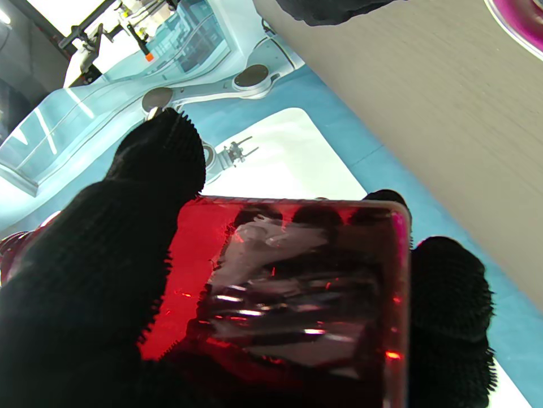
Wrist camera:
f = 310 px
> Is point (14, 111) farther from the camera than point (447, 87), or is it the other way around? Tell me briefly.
Of point (14, 111) and point (447, 87), the more distant from the viewpoint is point (14, 111).
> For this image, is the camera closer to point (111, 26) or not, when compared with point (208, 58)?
Nope
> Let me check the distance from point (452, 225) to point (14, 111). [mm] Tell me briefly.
Going straight from point (452, 225) to point (14, 111) covers 4770 millimeters.
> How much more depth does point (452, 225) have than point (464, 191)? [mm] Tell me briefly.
Taking point (464, 191) as the reference, point (452, 225) is farther away by 120 millimeters.
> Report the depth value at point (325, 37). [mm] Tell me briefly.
From the viewpoint of this photo, point (325, 37) is 554 millimeters away.
